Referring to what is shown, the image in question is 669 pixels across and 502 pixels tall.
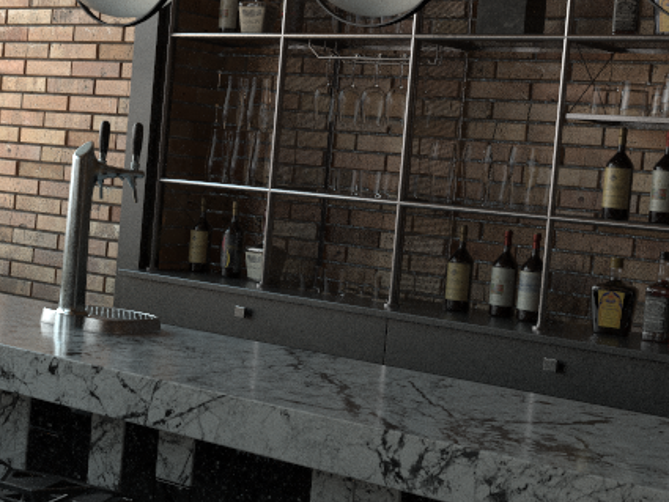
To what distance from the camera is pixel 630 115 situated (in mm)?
4400

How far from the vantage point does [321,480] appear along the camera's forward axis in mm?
2821

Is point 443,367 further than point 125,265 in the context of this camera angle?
No

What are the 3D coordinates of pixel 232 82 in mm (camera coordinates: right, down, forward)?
(-398, -655, 5399)

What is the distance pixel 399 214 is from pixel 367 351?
0.48m

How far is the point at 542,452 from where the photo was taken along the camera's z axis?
7.95 feet

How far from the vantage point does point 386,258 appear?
17.3ft

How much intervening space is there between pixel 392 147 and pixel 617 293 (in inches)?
45.2

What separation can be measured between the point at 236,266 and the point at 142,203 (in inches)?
17.8

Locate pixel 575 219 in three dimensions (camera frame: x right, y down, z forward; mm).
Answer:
(748, -99, 4444)

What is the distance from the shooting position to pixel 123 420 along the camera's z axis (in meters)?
3.14

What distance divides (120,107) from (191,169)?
1.28 ft

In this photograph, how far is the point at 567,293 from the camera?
488 centimetres

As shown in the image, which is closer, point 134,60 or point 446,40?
point 446,40

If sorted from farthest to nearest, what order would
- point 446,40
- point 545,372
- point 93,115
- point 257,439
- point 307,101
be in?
point 93,115 → point 307,101 → point 446,40 → point 545,372 → point 257,439

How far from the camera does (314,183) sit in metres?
5.37

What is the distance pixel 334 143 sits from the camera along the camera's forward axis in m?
5.43

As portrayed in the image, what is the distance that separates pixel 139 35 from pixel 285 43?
0.69 meters

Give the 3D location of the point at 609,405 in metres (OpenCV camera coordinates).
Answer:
(0.81, 0.46, 4.25)

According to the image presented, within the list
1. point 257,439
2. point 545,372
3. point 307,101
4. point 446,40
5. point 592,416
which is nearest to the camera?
point 257,439

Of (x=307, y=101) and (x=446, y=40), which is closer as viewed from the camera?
(x=446, y=40)

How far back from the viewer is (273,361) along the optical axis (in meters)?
3.22

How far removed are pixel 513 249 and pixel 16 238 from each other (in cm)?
218
